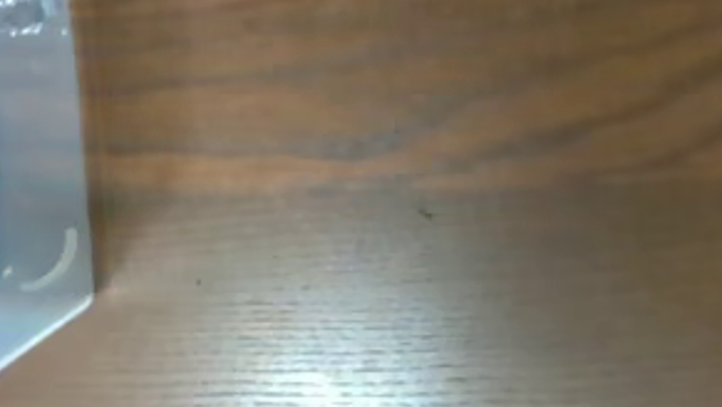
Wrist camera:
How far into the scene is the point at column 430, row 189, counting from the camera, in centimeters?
31.9 centimeters
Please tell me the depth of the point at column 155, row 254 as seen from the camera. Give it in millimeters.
352 millimeters
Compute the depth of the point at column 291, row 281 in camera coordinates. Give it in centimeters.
34.0 centimeters
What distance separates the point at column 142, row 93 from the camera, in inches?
13.4 inches
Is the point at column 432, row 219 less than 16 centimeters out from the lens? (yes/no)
no
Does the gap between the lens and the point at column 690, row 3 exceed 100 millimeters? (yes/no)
yes
